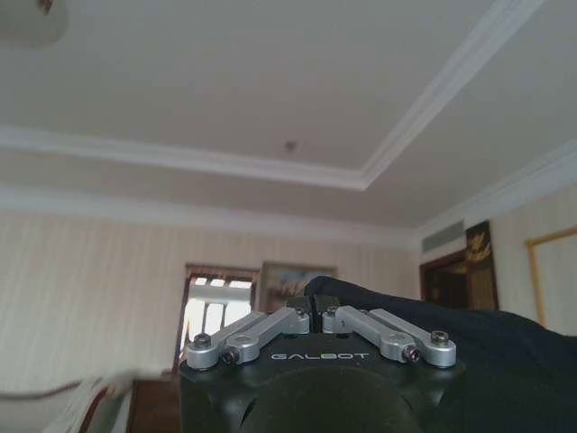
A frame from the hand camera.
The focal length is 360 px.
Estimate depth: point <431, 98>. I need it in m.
approx. 1.978 metres
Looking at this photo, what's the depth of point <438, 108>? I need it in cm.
approx. 196.8 centimetres
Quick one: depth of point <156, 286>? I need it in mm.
approx. 3222 millimetres
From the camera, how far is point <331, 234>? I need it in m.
approx. 3.818 metres
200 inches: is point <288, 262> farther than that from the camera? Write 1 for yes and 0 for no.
0
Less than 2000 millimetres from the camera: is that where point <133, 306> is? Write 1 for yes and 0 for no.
0
